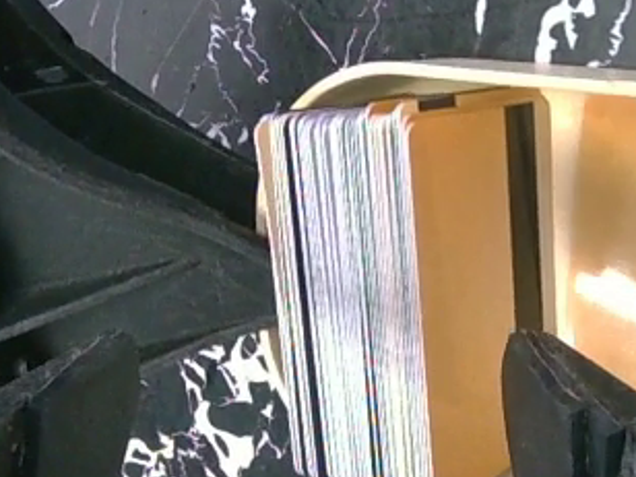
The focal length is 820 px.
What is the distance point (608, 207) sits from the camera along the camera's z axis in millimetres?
190

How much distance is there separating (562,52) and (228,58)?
104 mm

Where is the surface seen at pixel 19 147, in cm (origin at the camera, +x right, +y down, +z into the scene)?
(-5.8, -1.8, 16.1)

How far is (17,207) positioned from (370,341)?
0.260ft

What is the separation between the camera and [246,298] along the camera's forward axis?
19.5 centimetres

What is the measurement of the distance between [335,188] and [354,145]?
0.010 m

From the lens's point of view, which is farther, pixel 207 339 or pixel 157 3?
pixel 157 3

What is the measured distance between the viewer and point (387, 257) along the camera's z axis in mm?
163

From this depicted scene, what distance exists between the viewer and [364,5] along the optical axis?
0.724 feet

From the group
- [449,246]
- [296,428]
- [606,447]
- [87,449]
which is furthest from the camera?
[296,428]

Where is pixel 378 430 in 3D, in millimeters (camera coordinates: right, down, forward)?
(13, 42, 175)

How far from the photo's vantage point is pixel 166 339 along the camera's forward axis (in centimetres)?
19.8

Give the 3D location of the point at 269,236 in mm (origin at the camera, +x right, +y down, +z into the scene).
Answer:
(-10, 0, 179)

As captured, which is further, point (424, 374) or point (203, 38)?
point (203, 38)

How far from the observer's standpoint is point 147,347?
0.646 ft

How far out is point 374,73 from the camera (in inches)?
6.98

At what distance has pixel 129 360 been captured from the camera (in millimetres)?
142

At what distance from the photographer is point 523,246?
0.612ft

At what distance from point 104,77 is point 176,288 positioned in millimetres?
56

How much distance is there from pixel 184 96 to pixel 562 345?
0.171 m

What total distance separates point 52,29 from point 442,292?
0.381 ft

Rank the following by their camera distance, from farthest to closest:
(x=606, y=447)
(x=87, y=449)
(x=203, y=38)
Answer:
(x=203, y=38) → (x=87, y=449) → (x=606, y=447)

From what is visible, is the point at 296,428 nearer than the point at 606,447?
No
